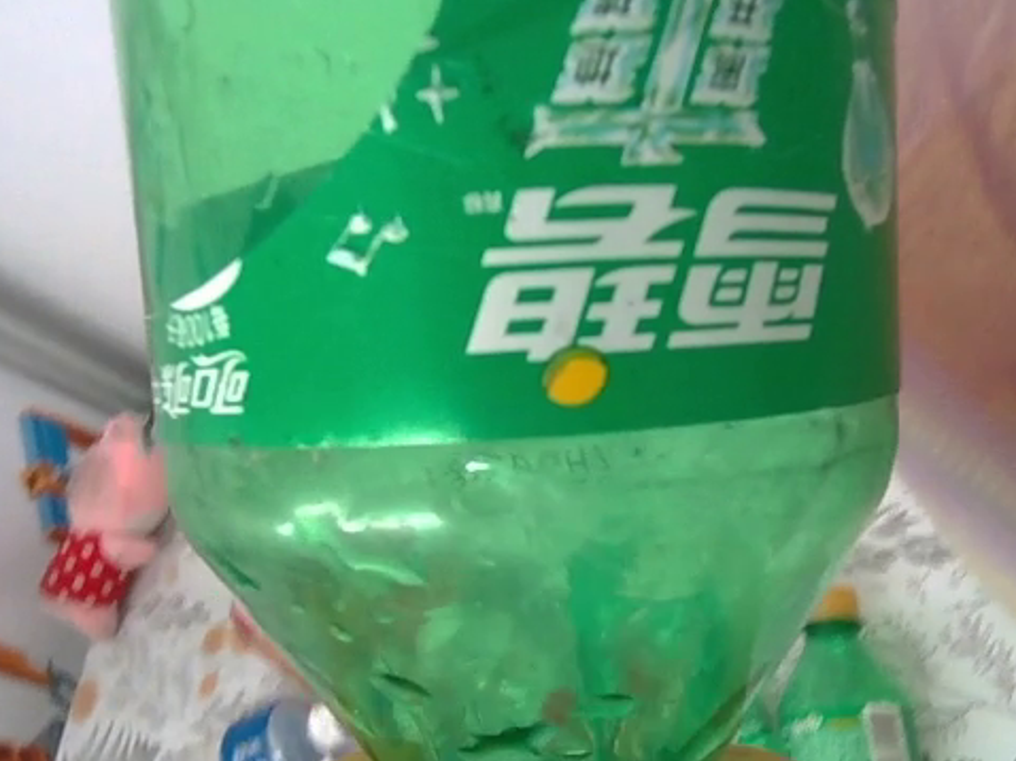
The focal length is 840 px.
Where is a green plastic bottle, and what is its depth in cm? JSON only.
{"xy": [519, 404], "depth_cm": 5.8}
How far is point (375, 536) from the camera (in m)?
0.060
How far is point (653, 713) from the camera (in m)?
0.066
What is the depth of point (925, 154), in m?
0.247
